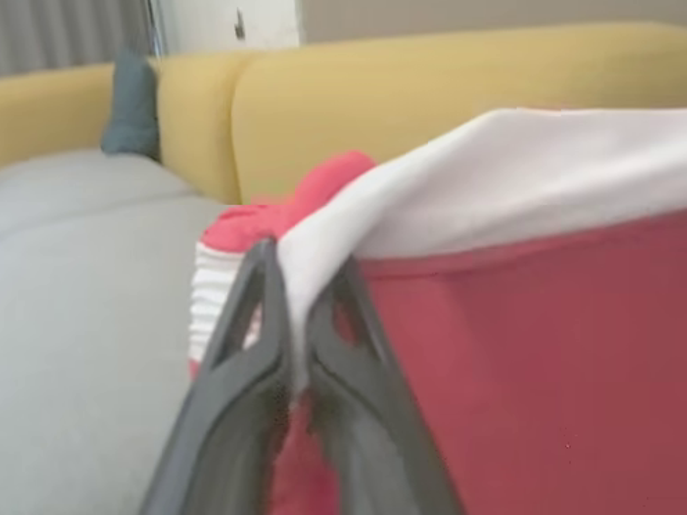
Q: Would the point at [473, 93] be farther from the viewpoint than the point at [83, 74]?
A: no
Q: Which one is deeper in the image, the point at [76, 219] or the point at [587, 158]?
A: the point at [76, 219]
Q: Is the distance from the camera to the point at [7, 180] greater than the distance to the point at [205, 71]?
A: yes
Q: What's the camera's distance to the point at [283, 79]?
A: 132 centimeters
